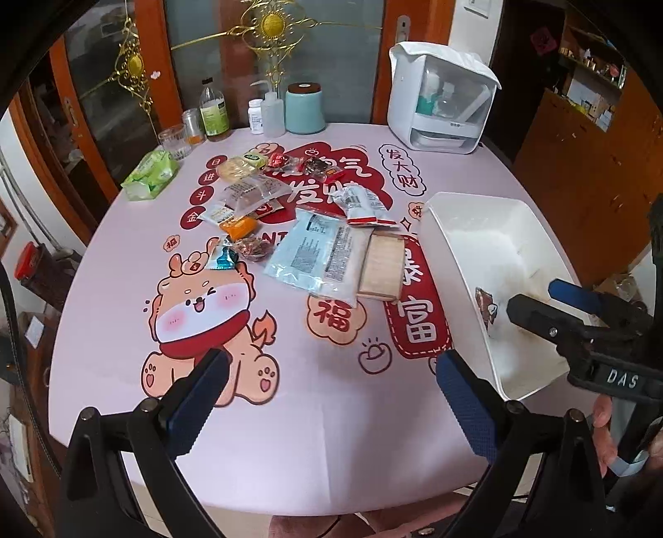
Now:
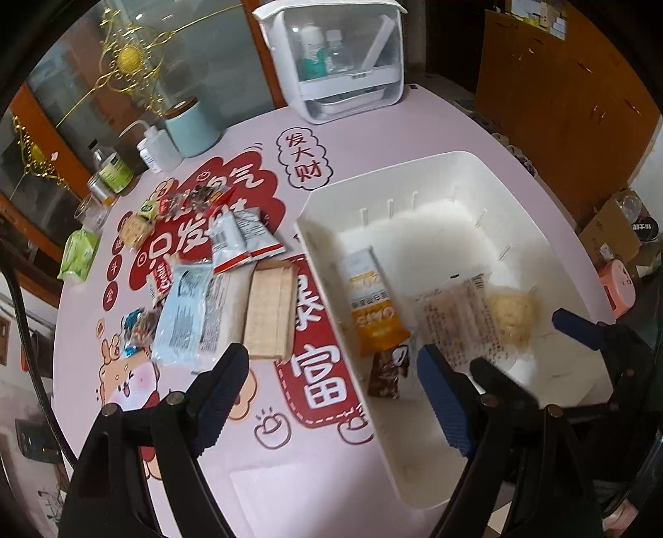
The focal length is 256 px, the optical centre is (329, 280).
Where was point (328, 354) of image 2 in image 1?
[425, 305]
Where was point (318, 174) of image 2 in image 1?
[415, 186]
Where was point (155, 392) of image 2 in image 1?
[245, 311]
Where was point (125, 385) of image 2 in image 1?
[198, 300]
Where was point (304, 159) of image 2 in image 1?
[404, 171]
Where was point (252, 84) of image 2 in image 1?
[360, 96]
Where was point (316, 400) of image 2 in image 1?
[414, 337]
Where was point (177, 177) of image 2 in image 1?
[282, 145]
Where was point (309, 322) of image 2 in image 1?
[412, 280]
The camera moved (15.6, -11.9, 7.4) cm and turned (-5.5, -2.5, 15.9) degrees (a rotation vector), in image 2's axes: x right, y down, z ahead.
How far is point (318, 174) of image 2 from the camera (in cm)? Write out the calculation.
Same point in image 1: (415, 186)
Lens distortion: too large to triangulate
Depth by eye ≈ 40.0 cm
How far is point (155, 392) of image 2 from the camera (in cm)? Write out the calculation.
Same point in image 1: (245, 311)
Lens distortion: too large to triangulate
Depth by eye ≈ 27.3 cm
